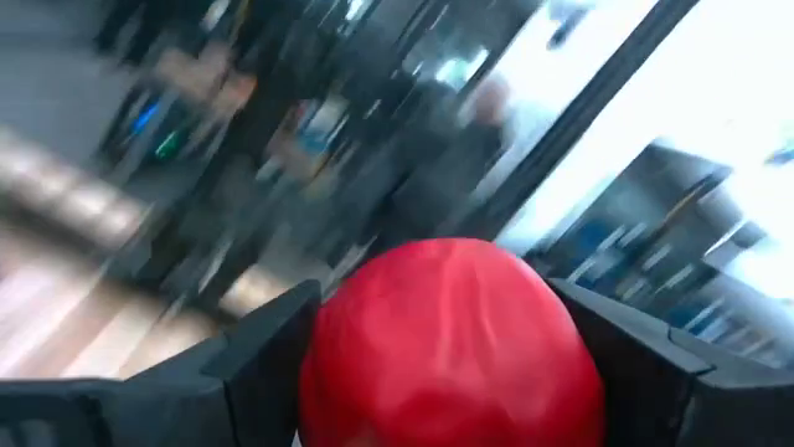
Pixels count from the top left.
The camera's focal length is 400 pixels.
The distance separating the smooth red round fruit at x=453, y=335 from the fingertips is 1.5 in.
